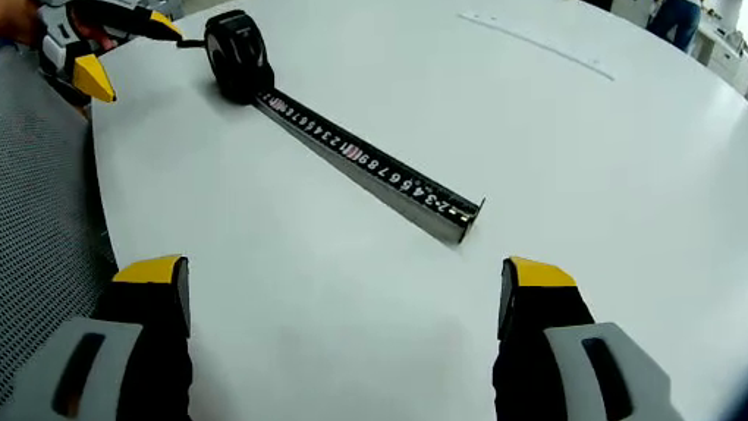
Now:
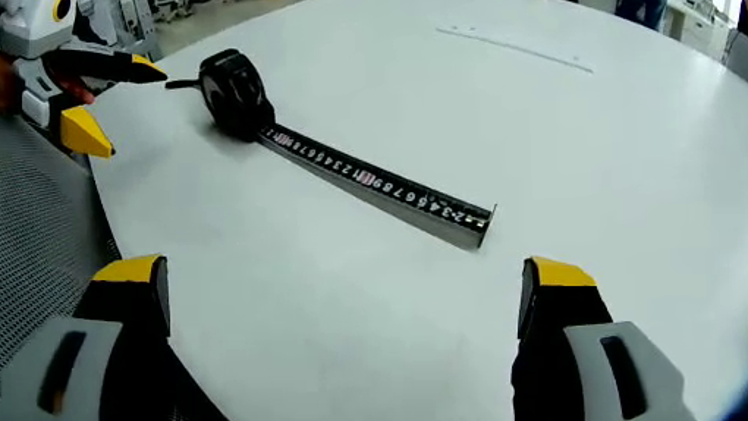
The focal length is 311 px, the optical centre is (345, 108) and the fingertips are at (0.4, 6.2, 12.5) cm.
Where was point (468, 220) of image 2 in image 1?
[452, 212]
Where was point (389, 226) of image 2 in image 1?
[370, 206]
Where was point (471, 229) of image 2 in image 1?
[454, 222]
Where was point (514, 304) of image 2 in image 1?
[495, 303]
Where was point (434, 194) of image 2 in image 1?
[421, 178]
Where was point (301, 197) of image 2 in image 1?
[285, 164]
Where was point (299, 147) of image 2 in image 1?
[292, 114]
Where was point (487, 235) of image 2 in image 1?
[470, 231]
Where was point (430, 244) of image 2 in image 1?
[410, 231]
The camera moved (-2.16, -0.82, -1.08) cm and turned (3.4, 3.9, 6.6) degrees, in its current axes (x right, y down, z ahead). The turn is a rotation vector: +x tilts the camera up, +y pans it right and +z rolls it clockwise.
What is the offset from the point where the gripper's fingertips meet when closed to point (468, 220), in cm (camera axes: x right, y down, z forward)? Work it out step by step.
In image 1: (452, 212)
Lens distortion: too large to triangulate
Estimated depth ≈ 19.1 cm
Right of the camera ≈ 8.4 cm
Down from the camera ≈ 7.6 cm
From the fingertips = (right, down, depth) - fingertips = (8.4, 7.6, 19.1) - (0.4, 6.2, 12.5) = (8.0, 1.4, 6.6) cm
Between the fingers? no
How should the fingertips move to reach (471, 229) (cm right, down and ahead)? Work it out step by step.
In image 1: (454, 222)
Lens distortion: too large to triangulate
Estimated depth ≈ 18.4 cm
Right of the camera ≈ 8.4 cm
Down from the camera ≈ 8.1 cm
From the fingertips = (right, down, depth) - fingertips = (8.4, 8.1, 18.4) - (0.4, 6.2, 12.5) = (8.0, 1.9, 5.9) cm
Between the fingers? no
